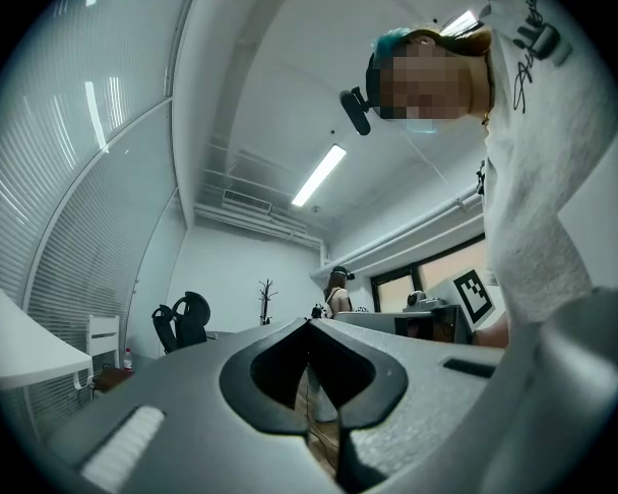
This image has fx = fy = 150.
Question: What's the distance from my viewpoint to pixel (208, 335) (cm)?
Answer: The depth is 179 cm.

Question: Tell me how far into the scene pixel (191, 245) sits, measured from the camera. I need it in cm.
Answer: It's roughly 250 cm from the lens.

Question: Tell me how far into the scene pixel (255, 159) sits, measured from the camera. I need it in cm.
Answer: 229 cm from the camera.

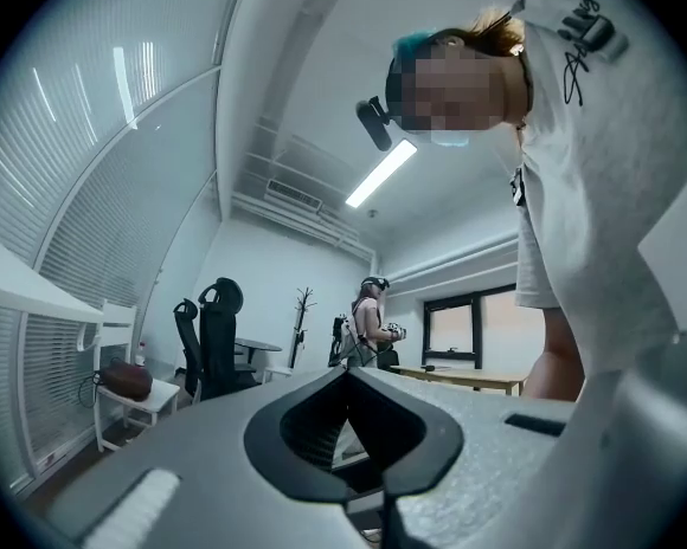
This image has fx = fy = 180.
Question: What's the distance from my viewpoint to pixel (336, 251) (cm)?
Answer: The depth is 383 cm.

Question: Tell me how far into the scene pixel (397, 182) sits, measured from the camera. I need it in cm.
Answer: It's roughly 260 cm from the lens.

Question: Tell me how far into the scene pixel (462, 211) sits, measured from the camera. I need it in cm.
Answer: 237 cm from the camera.

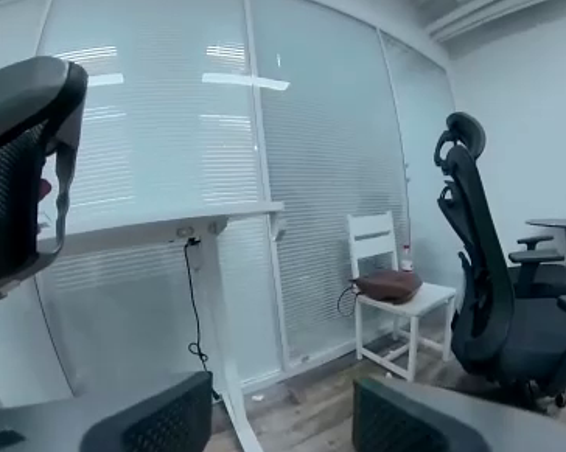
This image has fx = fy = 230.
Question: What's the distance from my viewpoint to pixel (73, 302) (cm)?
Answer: The depth is 78 cm.

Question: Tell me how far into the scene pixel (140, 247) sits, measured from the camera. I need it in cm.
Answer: It's roughly 94 cm from the lens.

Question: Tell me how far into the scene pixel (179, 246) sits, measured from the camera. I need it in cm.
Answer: 101 cm from the camera.

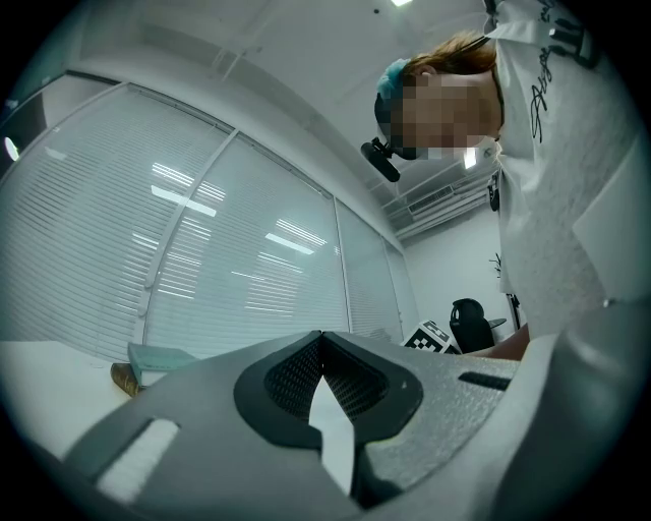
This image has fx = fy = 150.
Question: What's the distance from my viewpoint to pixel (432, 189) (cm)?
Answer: The depth is 269 cm.

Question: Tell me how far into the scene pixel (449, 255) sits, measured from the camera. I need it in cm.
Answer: It's roughly 255 cm from the lens.

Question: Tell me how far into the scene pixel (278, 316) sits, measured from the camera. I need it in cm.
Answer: 70 cm from the camera.

